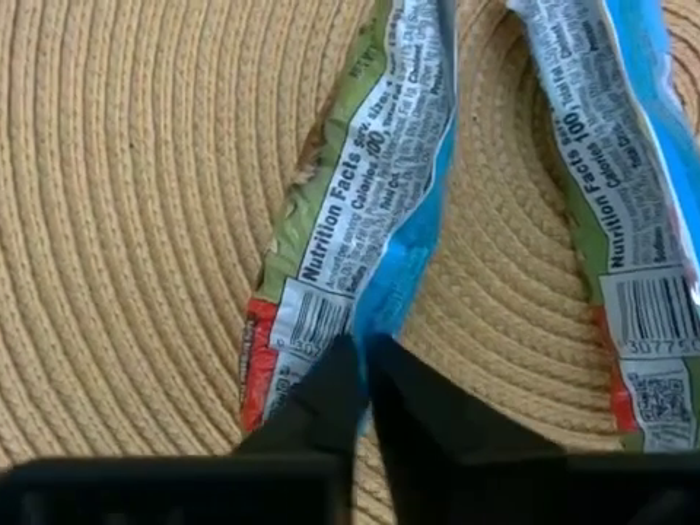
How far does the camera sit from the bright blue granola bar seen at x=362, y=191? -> approximately 4.0 inches
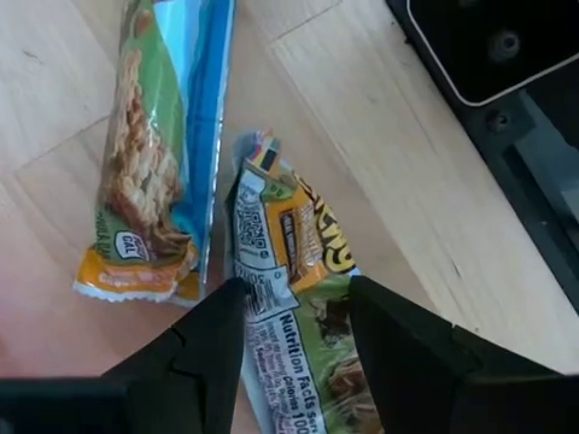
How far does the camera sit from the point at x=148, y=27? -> approximately 3.8 inches
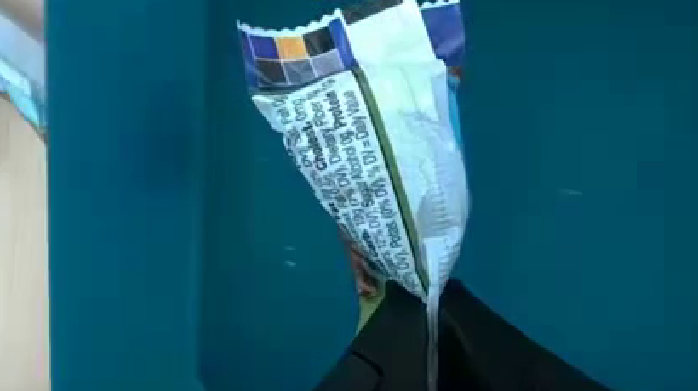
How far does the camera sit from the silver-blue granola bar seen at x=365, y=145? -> approximately 3.6 inches
